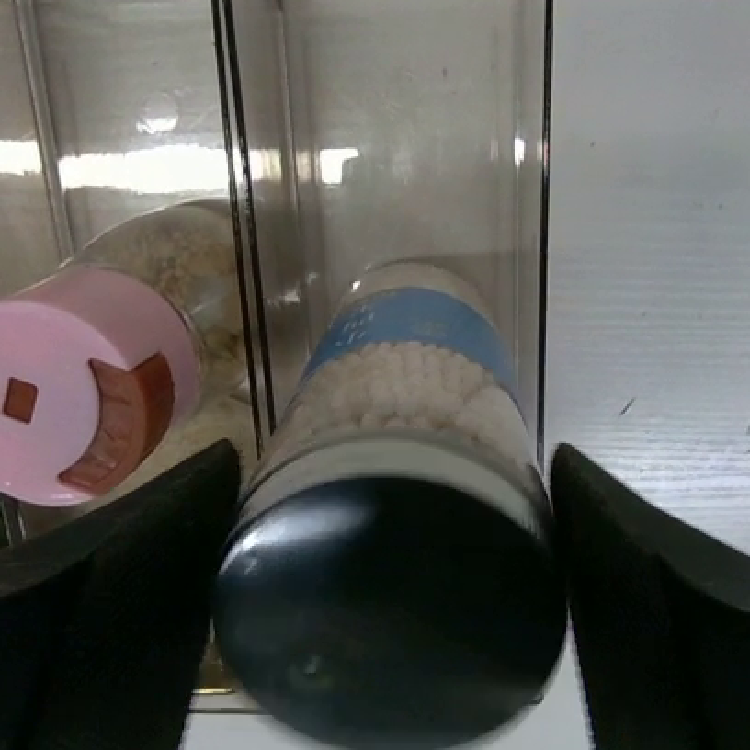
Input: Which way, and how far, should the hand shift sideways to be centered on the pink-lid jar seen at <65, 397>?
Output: 6.8 cm left
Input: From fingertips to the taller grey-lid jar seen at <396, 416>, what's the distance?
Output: 2.7 cm
